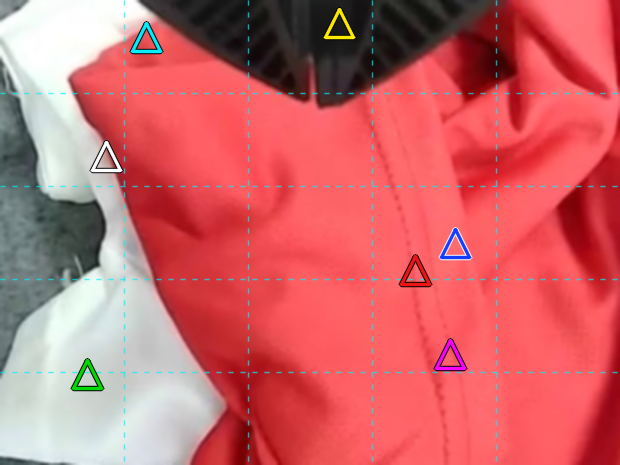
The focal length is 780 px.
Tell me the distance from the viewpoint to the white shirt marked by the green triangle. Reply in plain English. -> About 20 cm from the camera.
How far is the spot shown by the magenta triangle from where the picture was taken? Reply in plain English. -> Looks like 17 cm.
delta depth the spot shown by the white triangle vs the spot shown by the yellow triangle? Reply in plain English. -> That's about 9 cm.
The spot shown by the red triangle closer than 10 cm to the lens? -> No
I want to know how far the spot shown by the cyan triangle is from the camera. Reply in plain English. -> Estimated at 19 cm.
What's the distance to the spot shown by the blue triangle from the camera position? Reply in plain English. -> The camera is 18 cm from the spot shown by the blue triangle.
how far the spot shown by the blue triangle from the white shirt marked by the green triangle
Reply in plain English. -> Somewhere around 10 cm.
